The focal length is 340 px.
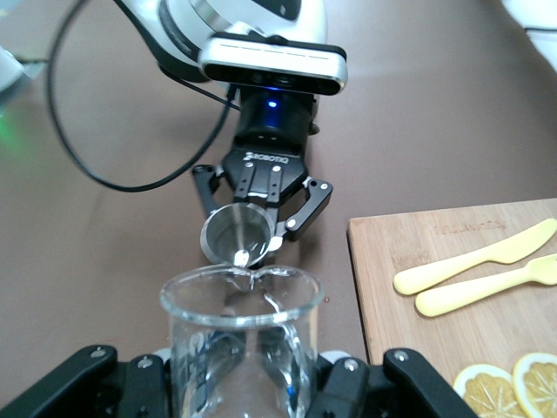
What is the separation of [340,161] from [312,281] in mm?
304

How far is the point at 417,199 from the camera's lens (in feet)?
1.27

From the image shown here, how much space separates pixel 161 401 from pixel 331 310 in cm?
25.2

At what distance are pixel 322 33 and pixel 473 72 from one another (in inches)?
12.99

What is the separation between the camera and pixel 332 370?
10.9cm

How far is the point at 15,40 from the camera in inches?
31.89

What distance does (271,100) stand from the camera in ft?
0.94

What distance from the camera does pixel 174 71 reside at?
0.32m

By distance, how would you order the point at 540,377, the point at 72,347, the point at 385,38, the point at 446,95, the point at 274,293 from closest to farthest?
the point at 274,293
the point at 540,377
the point at 72,347
the point at 446,95
the point at 385,38

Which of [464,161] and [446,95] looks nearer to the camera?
[464,161]

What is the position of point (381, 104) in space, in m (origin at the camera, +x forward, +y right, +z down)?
(0.496, 0.149, -0.157)

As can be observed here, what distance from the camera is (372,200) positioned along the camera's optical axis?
395 mm

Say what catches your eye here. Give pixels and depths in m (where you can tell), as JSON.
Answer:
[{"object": "beaker", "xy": [239, 340]}, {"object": "metal cup", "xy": [236, 234], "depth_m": 0.256}]

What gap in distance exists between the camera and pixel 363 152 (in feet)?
1.45

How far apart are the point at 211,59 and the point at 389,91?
0.35 metres

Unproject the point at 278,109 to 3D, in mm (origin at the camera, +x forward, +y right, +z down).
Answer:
(286, -2, -86)

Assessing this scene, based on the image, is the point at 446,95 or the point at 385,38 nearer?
the point at 446,95

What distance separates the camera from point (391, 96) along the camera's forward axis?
504mm
